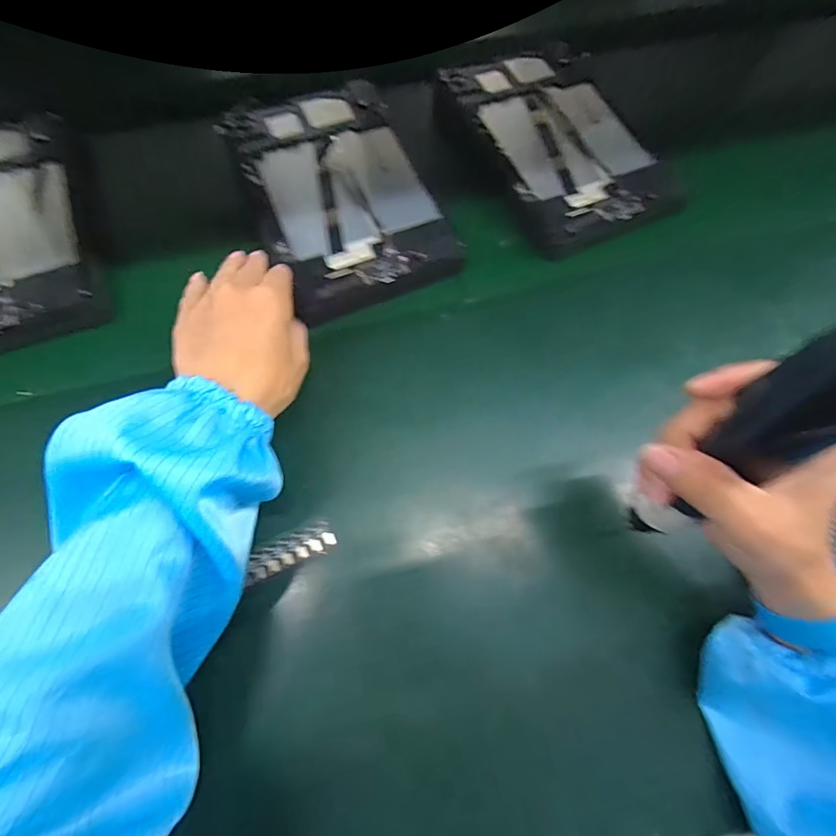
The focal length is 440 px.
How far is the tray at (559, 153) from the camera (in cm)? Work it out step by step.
Edges: (436, 73), (681, 206)
Physical span ≈ 27.3 cm
Apparent span = √((681 − 436)² + (206 − 73)²) = 279 px
Depth = focal length × physical span ÷ apparent span = 440 × 27.3 ÷ 279 = 43.1 cm
